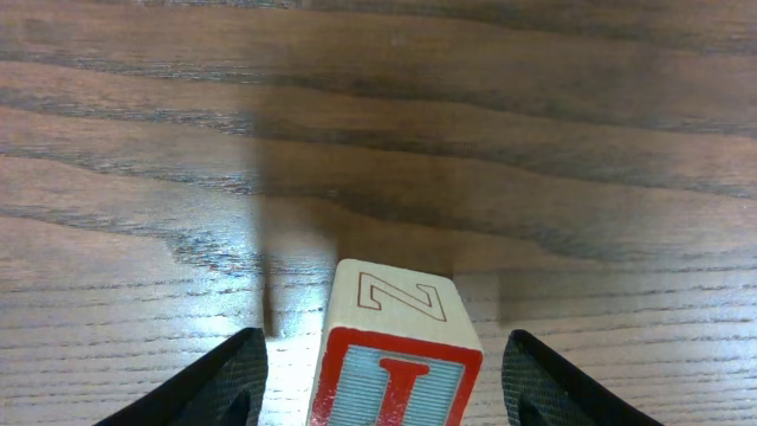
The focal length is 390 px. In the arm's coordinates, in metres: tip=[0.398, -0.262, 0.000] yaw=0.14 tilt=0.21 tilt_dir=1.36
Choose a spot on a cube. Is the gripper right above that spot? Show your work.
Cube: pixel (400, 355)
Where the gripper would land: (377, 349)
Offset right in the picture: about 0.003 m
Offset up in the picture: about 0.014 m
Picture right, in the arm's axes = (cos(yaw), sin(yaw)) = (cos(0.14), sin(0.14)) = (0.990, 0.140)
Picture up, in the arm's axes = (-sin(yaw), cos(yaw)) = (-0.140, 0.990)
Move = offset right * picture right + offset up * picture up = 0.003 * (0.990, 0.140) + 0.014 * (-0.140, 0.990) = (0.001, 0.014) m
Target = tip + move = (0.398, -0.262) + (0.001, 0.014) = (0.399, -0.248) m
Length of the move = sqrt(0.001^2 + 0.014^2) = 0.014 m
Lined up (within 0.02 m)? 0.014 < 0.02, so yes
